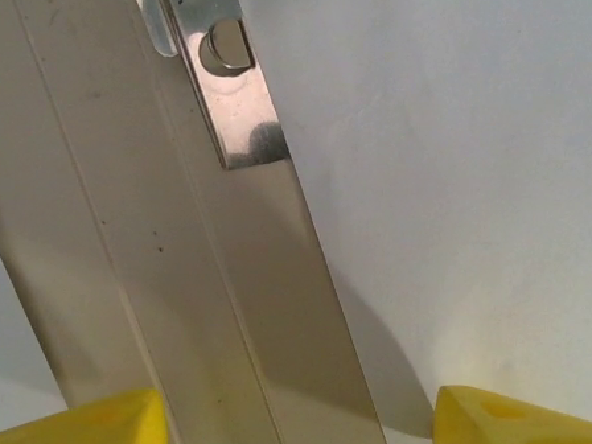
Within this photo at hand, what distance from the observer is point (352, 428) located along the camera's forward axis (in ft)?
0.327

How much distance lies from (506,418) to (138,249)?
2.69 inches

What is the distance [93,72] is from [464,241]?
75mm

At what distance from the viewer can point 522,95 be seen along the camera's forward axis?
0.308 feet

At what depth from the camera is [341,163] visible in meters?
0.095

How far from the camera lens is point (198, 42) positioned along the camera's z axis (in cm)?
9.1

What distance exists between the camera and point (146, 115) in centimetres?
9.4

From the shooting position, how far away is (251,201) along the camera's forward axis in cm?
9.6

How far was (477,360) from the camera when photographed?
0.099 metres

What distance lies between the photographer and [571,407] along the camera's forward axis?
10.0 cm

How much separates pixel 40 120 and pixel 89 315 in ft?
0.122

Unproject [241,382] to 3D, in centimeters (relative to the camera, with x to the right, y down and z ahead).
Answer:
(-1.0, 3.0, 9.9)

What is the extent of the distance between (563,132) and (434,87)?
25 millimetres

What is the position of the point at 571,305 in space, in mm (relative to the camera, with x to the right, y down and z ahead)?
(52, 16, 98)

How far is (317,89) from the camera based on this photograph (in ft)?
0.307

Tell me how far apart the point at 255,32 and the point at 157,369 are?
0.214 ft

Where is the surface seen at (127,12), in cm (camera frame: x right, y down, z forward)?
(-3.0, -3.8, 9.2)

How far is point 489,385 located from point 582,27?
6.8 cm
